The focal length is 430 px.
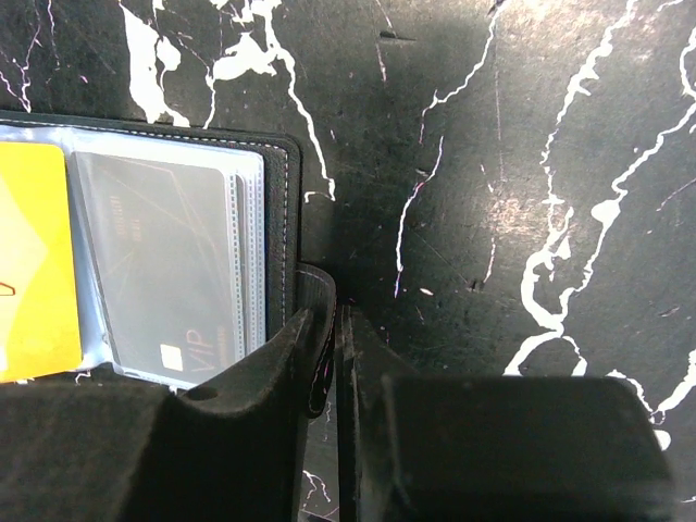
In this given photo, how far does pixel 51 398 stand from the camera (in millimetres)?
32

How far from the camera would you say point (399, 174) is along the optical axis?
12.8 cm

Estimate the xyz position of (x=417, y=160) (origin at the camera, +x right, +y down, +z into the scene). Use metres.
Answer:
(0.020, -0.031, 0.125)

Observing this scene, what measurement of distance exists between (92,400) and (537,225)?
0.12 meters

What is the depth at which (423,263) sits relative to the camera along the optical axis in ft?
0.45

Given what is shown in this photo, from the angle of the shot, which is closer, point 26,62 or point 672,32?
point 672,32

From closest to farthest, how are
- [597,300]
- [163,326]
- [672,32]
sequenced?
1. [672,32]
2. [597,300]
3. [163,326]

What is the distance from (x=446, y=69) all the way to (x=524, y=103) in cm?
2.3

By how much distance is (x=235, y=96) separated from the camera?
0.13 meters

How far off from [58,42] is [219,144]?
0.188ft

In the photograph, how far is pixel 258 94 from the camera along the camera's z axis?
0.12 meters

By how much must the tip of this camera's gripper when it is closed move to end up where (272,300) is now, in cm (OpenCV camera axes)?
(-1.9, -0.4, 0.2)

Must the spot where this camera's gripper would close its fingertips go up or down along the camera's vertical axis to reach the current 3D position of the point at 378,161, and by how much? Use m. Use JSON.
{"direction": "up", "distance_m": 0.047}

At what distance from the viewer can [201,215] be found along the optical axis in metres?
0.14

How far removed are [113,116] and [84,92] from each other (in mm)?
11

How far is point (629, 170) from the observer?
0.12m

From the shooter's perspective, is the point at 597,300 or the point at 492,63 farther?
the point at 597,300

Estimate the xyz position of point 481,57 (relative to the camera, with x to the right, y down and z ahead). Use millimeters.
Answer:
(34, -54, 111)

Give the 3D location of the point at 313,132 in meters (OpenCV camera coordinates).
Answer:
(-0.010, -0.039, 0.127)

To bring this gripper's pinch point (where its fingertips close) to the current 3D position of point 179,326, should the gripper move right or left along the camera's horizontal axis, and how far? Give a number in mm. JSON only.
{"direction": "left", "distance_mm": 55}

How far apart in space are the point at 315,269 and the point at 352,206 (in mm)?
26

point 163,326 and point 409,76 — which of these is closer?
point 409,76

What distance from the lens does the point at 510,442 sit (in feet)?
0.10

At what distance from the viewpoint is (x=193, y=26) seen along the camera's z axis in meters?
0.12

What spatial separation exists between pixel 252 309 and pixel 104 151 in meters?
0.07

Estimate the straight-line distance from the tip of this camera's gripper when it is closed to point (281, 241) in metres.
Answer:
0.03

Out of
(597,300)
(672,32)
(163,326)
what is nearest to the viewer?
(672,32)
